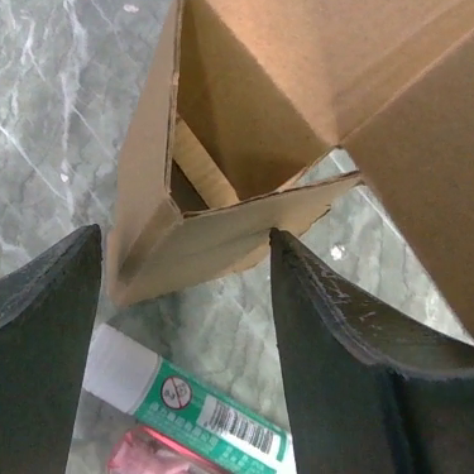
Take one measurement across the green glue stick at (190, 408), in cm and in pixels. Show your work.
Actual size ≈ 1.8 cm
Opposite edges: (173, 439), (205, 384)
Size in the image = √((205 − 173)² + (439 − 384)²) = 64 px
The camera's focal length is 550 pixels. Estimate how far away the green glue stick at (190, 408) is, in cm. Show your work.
Distance from the camera = focal length × actual size ÷ size in the image = 550 × 1.8 ÷ 64 = 15.5 cm
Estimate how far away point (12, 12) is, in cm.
21.1
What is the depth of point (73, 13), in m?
0.219
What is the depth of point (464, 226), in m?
0.083
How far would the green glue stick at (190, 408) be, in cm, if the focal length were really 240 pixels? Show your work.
Distance from the camera = focal length × actual size ÷ size in the image = 240 × 1.8 ÷ 64 = 6.8 cm
